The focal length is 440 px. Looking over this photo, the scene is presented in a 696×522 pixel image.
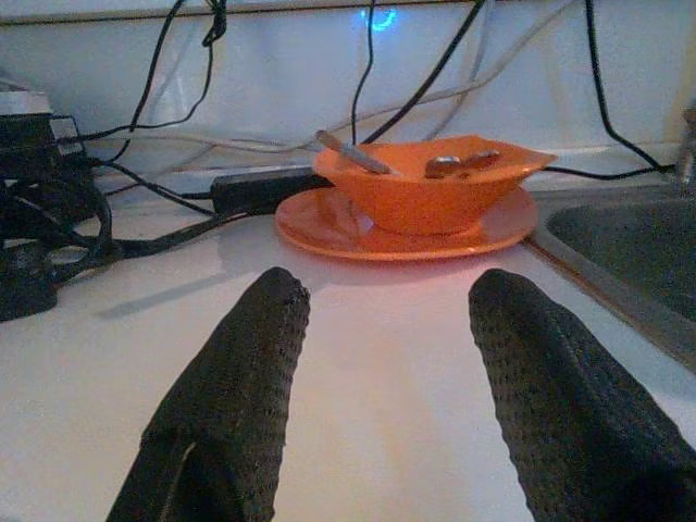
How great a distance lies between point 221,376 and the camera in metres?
0.07

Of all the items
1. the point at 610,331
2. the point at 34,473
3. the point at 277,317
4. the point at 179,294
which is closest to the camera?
the point at 277,317

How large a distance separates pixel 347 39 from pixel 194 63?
0.548 feet

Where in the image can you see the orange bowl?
[419, 196]

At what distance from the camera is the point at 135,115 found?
0.48 meters

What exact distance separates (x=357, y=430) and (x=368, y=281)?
0.449 feet

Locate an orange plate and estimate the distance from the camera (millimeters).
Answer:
(327, 223), 388 millimeters

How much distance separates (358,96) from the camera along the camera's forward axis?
0.48m

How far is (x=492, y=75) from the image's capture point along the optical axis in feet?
1.56

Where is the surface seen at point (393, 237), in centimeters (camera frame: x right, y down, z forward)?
(3.2, -1.9, 35.3)

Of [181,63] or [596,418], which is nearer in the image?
[596,418]

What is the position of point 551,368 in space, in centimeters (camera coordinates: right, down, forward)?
(3.1, 1.6, 6.8)

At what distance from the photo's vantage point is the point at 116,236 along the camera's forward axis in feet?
1.31

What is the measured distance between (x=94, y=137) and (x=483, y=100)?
435 mm

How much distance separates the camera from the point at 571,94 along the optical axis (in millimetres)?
503

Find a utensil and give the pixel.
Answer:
[353, 152]

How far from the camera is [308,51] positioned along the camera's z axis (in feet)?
1.54

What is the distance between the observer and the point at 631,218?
1.489ft

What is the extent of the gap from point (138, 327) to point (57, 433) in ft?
0.27

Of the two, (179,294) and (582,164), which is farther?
(582,164)
